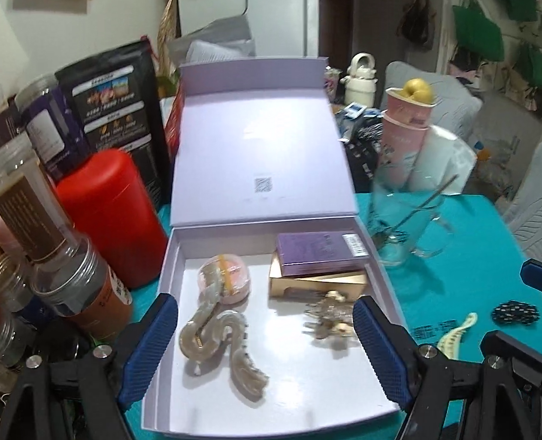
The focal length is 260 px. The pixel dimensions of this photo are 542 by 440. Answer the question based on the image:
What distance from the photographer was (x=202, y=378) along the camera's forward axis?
0.690 feet

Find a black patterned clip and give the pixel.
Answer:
[514, 313]

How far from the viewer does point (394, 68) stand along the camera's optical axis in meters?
0.698

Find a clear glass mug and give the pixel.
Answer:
(405,227)

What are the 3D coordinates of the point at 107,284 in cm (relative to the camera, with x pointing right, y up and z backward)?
(-15.6, -6.2, -21.2)

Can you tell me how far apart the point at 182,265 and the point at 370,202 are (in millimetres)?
235

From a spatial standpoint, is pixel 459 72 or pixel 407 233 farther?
pixel 459 72

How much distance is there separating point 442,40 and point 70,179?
2.058 metres

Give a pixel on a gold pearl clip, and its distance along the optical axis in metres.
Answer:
(328, 317), 0.225 metres

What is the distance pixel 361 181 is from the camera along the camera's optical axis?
1.548 feet

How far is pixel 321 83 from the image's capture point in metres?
0.370

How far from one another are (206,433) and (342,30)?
3983 mm

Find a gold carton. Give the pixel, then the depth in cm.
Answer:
(316,281), 25.3 cm

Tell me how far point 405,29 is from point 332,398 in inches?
92.87

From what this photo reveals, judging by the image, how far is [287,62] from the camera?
340mm

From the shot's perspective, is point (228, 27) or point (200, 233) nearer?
point (200, 233)

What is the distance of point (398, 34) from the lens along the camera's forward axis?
1.707 m

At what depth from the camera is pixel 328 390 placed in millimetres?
203

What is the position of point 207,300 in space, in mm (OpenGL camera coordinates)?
(-56, -71, -221)

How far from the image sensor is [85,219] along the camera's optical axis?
208 mm

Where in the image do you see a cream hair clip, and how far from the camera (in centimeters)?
(455, 336), 21.3 centimeters

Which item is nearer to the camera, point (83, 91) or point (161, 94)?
point (83, 91)

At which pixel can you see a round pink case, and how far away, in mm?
[228,274], 265 mm
